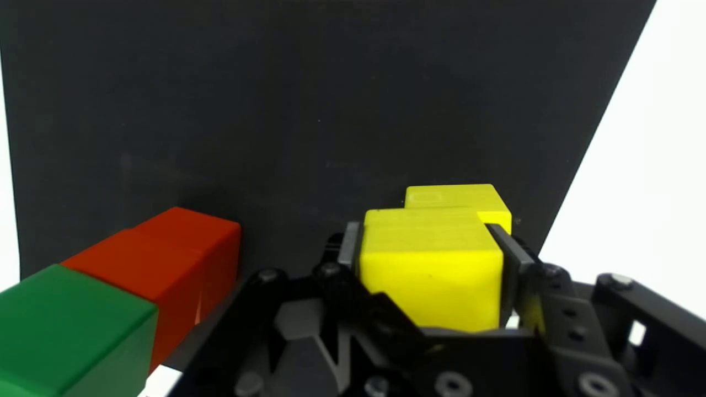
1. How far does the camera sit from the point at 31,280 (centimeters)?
It's roughly 16 centimeters from the lens.
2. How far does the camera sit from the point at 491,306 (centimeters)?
It's roughly 15 centimeters from the lens.
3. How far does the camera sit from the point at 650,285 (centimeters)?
It's roughly 25 centimeters from the lens.
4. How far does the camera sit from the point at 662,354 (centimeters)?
It's roughly 11 centimeters from the lens.
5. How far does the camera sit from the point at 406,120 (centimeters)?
It's roughly 24 centimeters from the lens.
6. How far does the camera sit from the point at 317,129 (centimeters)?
It's roughly 25 centimeters from the lens.
